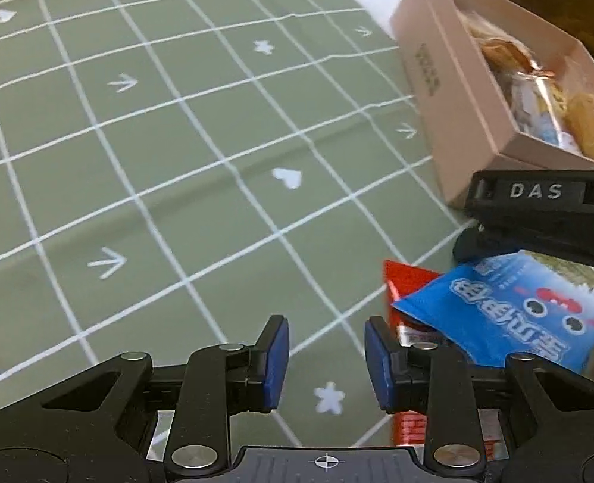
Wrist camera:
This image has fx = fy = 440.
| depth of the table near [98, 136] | 0.20 metres |
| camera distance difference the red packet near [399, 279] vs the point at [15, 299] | 0.06 metres |
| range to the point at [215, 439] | 0.07 metres |
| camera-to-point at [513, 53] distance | 0.28 metres |
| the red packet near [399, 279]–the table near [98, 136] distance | 0.16 metres |
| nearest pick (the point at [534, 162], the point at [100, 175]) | the point at [100, 175] |
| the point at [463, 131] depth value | 0.24 metres |
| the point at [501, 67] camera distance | 0.29 metres |
